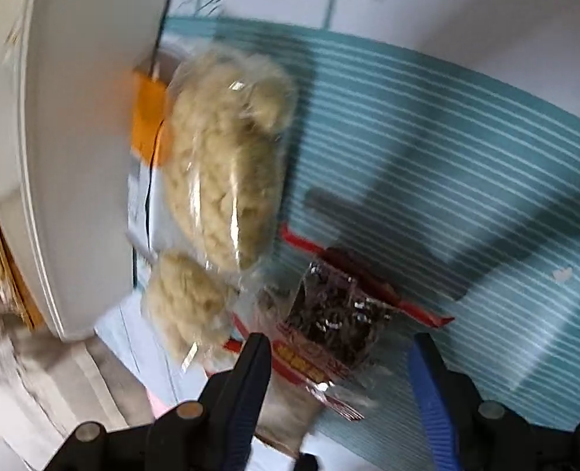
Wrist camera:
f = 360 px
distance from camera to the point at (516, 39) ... 8 centimeters
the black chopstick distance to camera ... Not in this picture
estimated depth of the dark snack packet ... 14 centimeters
